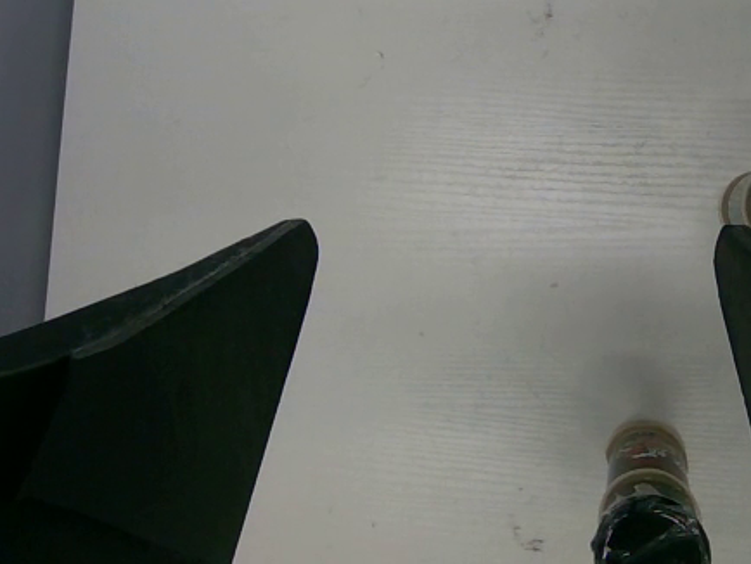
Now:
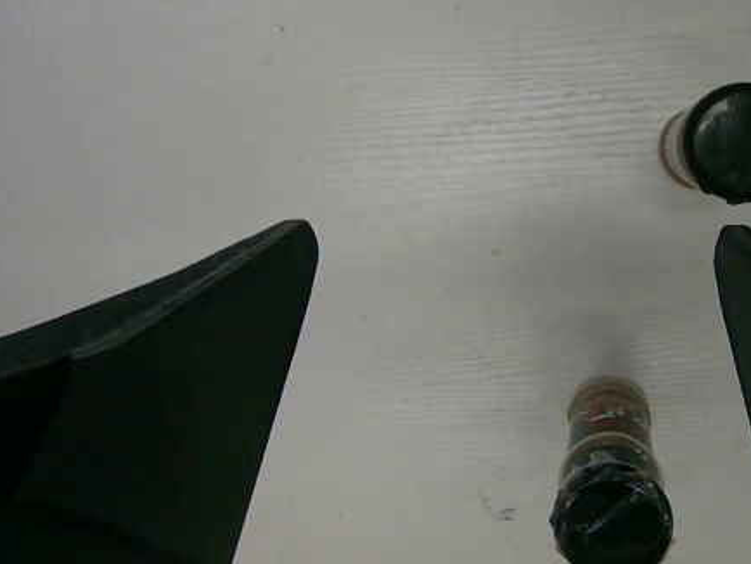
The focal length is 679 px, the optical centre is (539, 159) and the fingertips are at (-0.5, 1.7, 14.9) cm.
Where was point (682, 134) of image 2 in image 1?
out of view
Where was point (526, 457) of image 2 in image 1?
[560, 490]
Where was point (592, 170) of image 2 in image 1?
[655, 218]
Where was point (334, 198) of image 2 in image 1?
[409, 216]
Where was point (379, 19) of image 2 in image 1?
[471, 56]
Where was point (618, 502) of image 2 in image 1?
[660, 534]
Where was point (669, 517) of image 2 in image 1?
[708, 558]
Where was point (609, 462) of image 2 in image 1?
[654, 495]
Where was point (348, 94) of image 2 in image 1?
[434, 121]
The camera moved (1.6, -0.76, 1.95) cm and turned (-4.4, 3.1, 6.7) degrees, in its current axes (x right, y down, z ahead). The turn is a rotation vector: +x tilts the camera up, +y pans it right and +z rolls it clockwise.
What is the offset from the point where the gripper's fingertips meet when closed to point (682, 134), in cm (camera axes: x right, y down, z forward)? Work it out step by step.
In image 1: out of view, so can't triangulate
Depth ~ 23.3 cm
Right of the camera = (x - centre x) * depth / focal length = (682 - 539) * 23.3 / 679 = 4.9 cm
Down from the camera = (y - centre y) * depth / focal length = (134 - 159) * 23.3 / 679 = -0.9 cm
From the fingertips = (right, down, depth) - fingertips = (4.9, -0.9, 23.3) - (-0.5, 1.7, 14.9) = (5.4, -2.6, 8.4) cm
Is that point where the fingertips would close? no
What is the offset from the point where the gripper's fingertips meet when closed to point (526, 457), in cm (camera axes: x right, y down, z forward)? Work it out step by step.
In image 1: (560, 490)
Lens distortion: small
Without the rotation = (560, 490) rotated by (4.4, -3.1, -6.7) degrees = (557, 425)
Shift in y = 425 - 457 = -32 px
Pixels from centre = 425 - 159 = 266 px
Depth = (focal length * move down - pixels from centre * move ahead) / shift = (679 * (-0.76) - 266 * 1.95) / (-32) = (-516.04 - 518.7) / (-32) = -1034.74 / (-32) = 32.3 cm
Right of the camera = (x - centre x) * depth / focal length = (526 - 539) * 32.3 / 679 = -0.6 cm
Down from the camera = (y - centre y) * depth / focal length = (457 - 159) * 32.3 / 679 = 14.2 cm
From the fingertips = (right, down, depth) - fingertips = (-0.6, 14.2, 32.3) - (-0.5, 1.7, 14.9) = (-0.1, 12.5, 17.4) cm
Is that point where the fingertips would close? no
